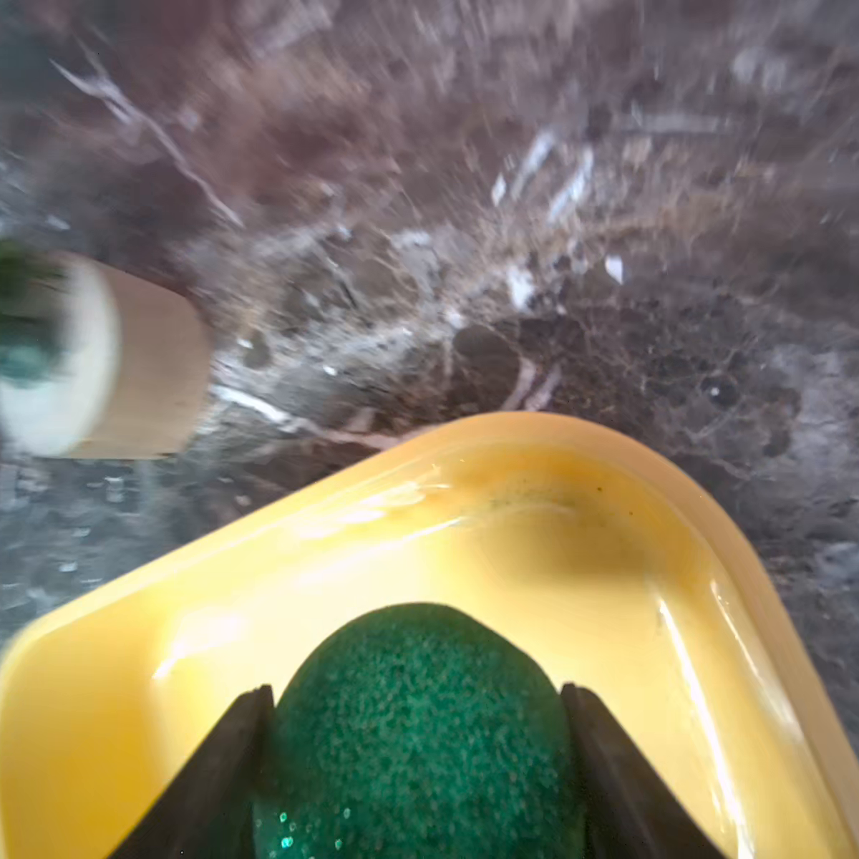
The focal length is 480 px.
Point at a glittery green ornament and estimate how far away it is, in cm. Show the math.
Pixel: (421, 741)
Edge pixels: (271, 731), (568, 731)
Apparent size = 568 - 271 = 297 px
Real size ≈ 4.5 cm
Distance = focal length × real size / apparent size = 480 × 4.5 / 297 = 7.3 cm
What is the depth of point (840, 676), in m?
0.13
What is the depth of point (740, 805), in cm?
13.4
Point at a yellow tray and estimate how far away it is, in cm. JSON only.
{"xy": [531, 520], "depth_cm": 16.2}
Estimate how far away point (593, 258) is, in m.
0.16
